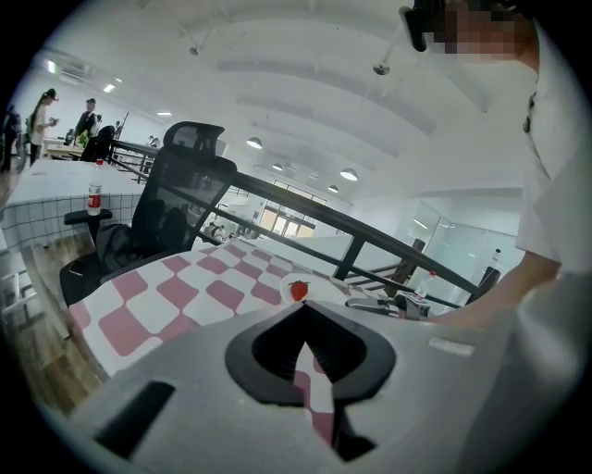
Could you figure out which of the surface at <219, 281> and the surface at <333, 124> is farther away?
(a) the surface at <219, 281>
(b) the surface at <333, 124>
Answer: (b)
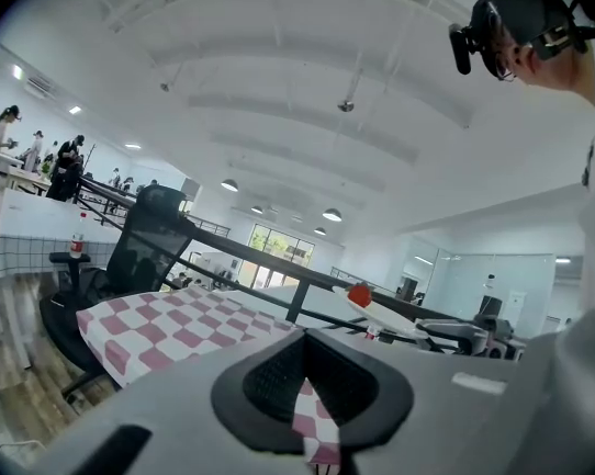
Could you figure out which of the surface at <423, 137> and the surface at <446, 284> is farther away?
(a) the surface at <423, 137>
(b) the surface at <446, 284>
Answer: (b)
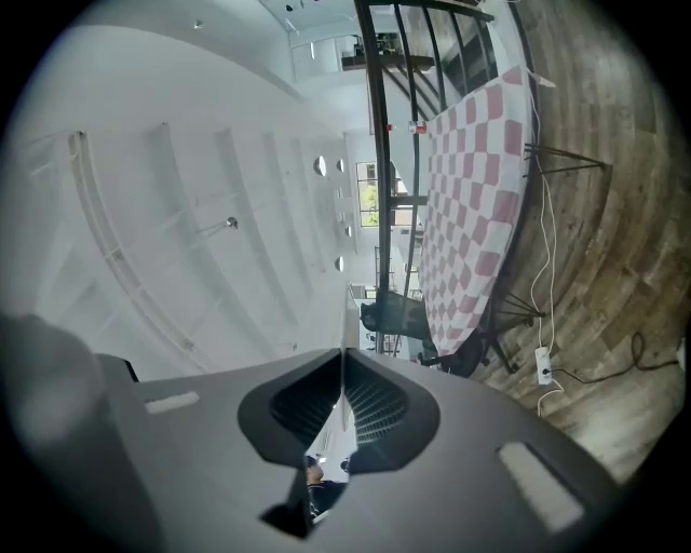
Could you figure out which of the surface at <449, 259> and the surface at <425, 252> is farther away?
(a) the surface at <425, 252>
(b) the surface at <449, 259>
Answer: (a)
